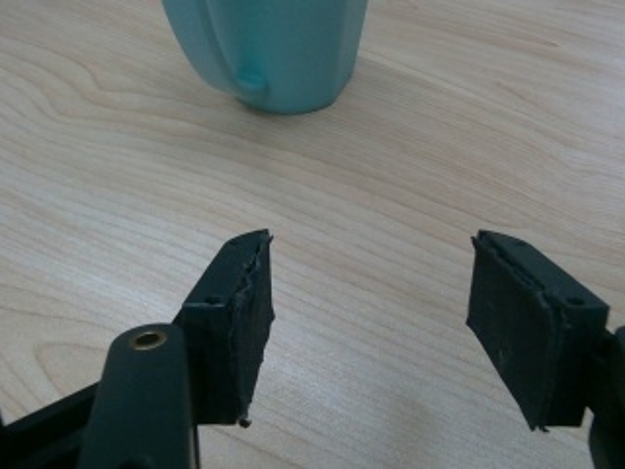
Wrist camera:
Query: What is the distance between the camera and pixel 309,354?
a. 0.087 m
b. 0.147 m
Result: b. 0.147 m
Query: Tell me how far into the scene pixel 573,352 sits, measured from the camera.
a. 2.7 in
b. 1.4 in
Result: a. 2.7 in
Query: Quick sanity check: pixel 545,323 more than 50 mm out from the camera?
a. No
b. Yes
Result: b. Yes
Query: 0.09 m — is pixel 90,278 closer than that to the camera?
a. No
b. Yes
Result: a. No
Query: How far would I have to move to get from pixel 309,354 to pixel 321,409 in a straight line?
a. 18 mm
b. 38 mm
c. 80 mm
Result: a. 18 mm
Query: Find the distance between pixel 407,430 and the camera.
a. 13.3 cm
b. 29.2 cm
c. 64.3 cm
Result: a. 13.3 cm
